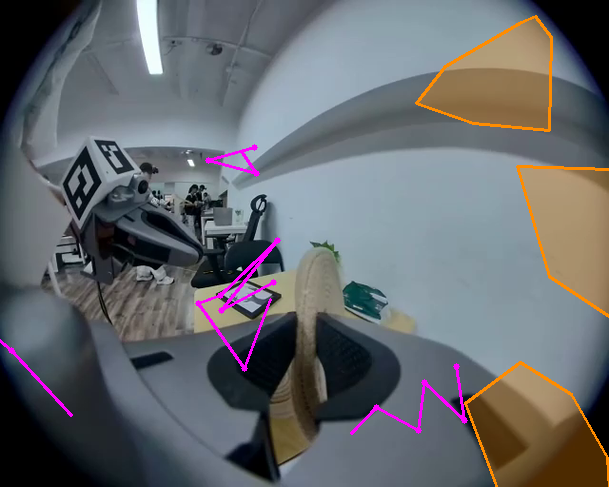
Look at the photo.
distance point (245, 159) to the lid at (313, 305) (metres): 2.092
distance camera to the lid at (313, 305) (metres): 0.114
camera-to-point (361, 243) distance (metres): 0.595
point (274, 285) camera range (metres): 0.623
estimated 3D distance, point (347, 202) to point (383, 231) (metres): 0.221
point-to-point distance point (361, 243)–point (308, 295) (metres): 0.532
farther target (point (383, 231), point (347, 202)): point (347, 202)
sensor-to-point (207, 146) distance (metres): 2.394
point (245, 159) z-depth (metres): 1.657
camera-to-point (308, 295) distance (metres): 0.118
